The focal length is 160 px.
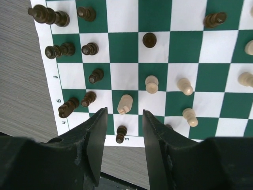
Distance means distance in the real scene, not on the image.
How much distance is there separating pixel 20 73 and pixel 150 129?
217 millimetres

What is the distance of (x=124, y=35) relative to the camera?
18.7 cm

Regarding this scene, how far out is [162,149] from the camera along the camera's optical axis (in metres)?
0.068

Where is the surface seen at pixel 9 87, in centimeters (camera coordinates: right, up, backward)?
(-18.0, 1.1, -23.4)

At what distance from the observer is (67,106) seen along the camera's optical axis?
7.95 inches

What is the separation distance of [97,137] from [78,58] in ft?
0.438

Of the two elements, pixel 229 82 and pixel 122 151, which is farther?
pixel 122 151

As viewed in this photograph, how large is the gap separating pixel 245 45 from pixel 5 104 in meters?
0.345

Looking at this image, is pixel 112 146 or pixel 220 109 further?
pixel 112 146

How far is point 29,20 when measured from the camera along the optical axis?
0.639 ft

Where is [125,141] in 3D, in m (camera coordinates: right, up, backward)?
(-0.002, -0.073, -0.242)

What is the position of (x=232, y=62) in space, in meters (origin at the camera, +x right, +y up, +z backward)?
(0.125, 0.039, -0.183)

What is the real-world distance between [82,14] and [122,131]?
156 millimetres

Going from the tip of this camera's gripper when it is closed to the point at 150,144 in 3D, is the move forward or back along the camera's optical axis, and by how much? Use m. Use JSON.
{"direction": "back", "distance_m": 0.049}

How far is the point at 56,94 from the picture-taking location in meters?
0.227

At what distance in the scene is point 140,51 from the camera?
0.627 feet

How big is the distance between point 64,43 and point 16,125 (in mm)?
175

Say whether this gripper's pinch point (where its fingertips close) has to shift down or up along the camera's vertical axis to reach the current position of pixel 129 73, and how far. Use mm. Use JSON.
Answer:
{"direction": "up", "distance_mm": 46}

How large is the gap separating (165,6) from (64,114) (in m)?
0.175

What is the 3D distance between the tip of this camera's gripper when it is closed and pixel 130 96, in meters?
0.064

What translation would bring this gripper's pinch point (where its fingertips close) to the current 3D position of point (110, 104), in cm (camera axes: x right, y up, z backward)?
(-2.2, 0.4, -7.3)

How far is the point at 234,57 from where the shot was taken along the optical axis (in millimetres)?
181

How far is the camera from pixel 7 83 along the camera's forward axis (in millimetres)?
232

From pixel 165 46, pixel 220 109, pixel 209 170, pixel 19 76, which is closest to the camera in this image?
pixel 209 170

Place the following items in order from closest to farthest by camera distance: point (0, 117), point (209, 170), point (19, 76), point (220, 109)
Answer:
point (209, 170)
point (220, 109)
point (19, 76)
point (0, 117)

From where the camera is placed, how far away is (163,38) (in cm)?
18.2

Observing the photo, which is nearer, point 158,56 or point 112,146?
point 158,56
